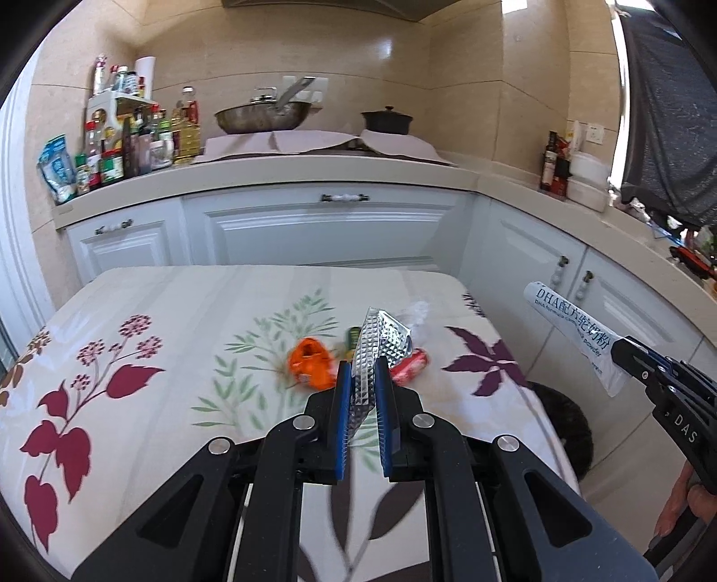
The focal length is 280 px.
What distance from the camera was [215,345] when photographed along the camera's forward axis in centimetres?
28.3

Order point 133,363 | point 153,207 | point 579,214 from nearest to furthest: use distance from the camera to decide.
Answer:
point 133,363 → point 579,214 → point 153,207

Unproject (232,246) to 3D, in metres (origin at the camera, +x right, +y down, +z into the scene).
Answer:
(-0.314, -0.131, 0.603)

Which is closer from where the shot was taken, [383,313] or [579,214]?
[383,313]

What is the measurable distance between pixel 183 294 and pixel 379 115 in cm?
81.0

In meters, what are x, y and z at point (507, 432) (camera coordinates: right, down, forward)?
(0.136, 0.124, 0.211)

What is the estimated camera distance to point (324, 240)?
67.6 centimetres

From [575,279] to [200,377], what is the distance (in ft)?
2.276

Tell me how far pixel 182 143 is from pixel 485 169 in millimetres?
1016

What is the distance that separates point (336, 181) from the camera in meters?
0.599

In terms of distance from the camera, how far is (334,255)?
27.80 inches

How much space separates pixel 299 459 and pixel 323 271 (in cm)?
40.3

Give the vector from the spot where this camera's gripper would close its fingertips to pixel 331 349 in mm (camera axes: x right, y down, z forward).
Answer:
(-34, 19, 168)

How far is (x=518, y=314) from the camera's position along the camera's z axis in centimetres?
66.2

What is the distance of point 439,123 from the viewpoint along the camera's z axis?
0.977 metres

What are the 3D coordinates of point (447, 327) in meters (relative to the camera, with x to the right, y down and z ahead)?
(0.110, 0.036, 0.346)

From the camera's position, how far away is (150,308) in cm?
32.4

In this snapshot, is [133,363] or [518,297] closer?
[133,363]

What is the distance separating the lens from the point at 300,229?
2.095ft

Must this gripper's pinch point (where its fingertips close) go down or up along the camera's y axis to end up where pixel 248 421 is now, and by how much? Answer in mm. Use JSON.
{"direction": "down", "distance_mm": 70}

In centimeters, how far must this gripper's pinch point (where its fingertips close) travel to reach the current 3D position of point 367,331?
2.1

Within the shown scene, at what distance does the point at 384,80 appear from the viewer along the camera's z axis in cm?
91.5

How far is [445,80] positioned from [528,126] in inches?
16.49

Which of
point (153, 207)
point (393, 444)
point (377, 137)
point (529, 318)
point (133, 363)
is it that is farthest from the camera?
point (377, 137)

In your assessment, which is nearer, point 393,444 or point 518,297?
point 393,444

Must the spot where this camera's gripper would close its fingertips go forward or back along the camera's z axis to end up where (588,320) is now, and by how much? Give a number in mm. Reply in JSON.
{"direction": "forward", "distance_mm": 27}

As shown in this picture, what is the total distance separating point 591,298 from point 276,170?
74.1 centimetres
